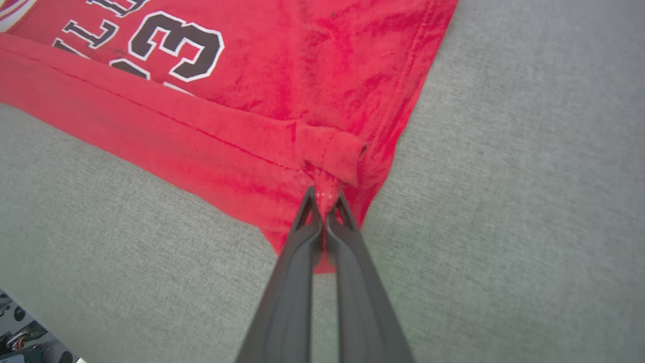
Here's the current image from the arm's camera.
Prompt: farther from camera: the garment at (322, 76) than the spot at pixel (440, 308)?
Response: yes

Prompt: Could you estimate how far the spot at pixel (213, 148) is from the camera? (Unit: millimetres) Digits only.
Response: 139

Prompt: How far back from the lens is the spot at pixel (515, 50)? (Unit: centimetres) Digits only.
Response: 16.0

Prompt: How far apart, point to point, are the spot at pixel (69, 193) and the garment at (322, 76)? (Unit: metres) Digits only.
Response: 0.199

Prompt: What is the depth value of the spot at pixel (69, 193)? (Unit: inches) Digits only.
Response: 6.7

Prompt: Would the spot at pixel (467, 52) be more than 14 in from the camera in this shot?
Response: no

